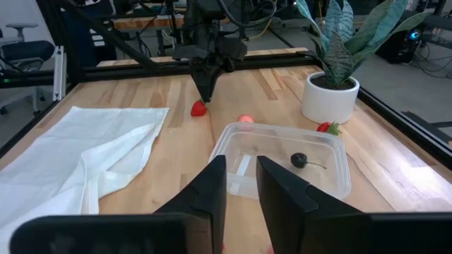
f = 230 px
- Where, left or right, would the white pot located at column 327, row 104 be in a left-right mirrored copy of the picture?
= left
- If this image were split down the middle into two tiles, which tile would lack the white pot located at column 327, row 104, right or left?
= left
